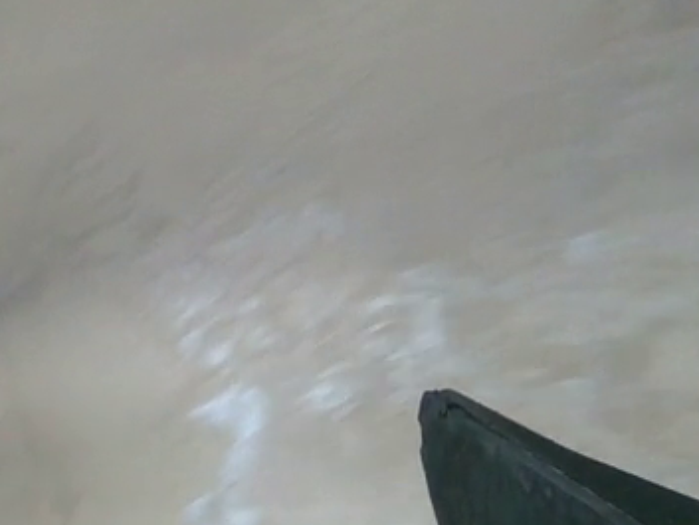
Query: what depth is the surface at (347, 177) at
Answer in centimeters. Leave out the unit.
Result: 32.6
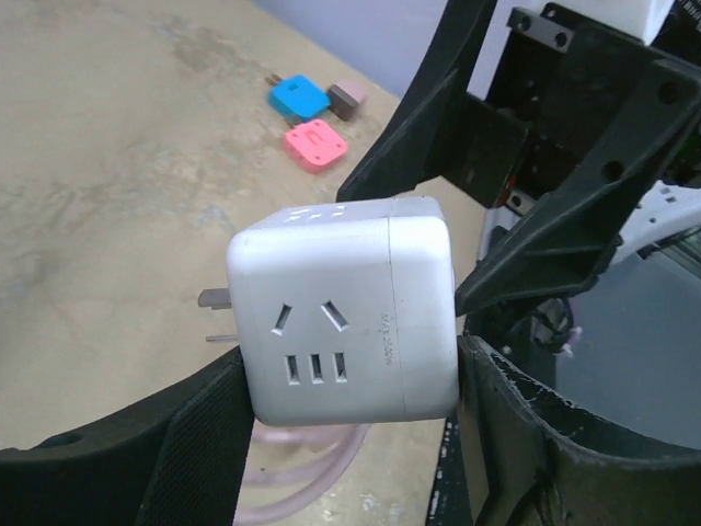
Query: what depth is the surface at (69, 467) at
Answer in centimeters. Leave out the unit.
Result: 6.0
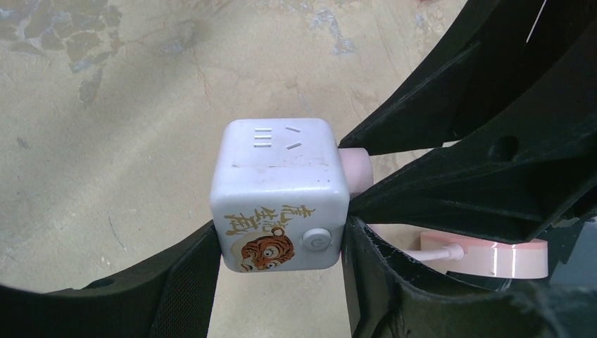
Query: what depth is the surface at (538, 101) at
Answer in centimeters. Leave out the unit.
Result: 8.3
